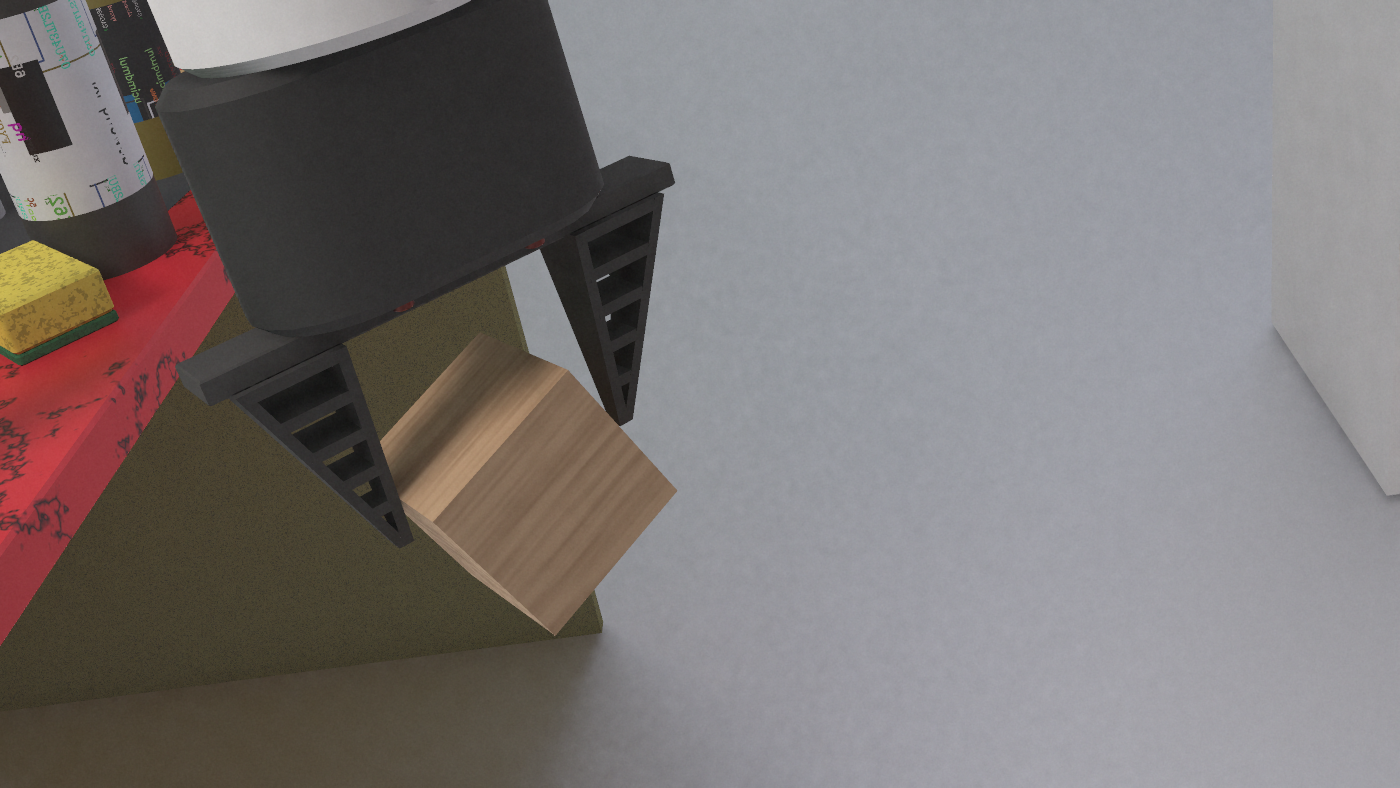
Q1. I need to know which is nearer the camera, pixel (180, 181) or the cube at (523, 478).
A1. The cube at (523, 478)

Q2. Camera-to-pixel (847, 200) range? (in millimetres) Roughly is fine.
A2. Approx. 2655 mm

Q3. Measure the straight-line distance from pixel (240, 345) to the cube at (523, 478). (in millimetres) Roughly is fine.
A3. Approx. 69 mm

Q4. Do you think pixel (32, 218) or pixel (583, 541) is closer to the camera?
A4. Pixel (583, 541)

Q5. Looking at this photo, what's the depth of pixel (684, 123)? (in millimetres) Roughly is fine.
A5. Approx. 3164 mm

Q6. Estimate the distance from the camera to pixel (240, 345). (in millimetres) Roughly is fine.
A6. Approx. 326 mm

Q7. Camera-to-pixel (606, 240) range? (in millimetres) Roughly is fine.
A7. Approx. 375 mm

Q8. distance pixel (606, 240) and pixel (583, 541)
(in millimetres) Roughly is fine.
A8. Approx. 76 mm

